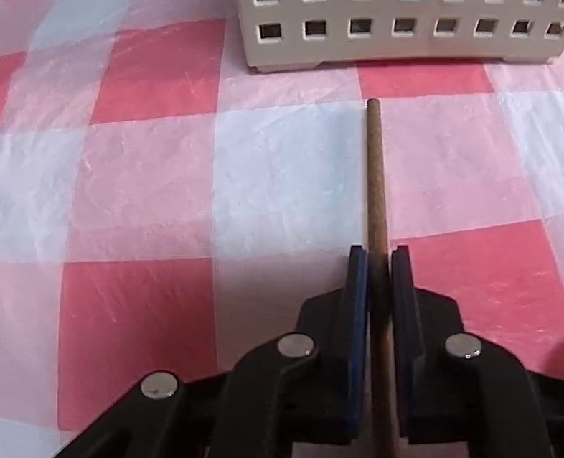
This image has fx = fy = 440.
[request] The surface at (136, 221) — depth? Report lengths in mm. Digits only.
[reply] 151
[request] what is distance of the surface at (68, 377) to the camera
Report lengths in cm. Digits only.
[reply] 13.0
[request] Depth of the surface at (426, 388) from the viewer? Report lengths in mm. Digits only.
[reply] 70
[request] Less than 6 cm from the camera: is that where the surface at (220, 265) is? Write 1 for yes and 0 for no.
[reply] 0
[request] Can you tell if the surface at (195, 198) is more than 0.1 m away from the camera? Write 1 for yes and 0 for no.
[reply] 1
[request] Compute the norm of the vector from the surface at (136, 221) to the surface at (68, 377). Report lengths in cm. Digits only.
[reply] 6.0
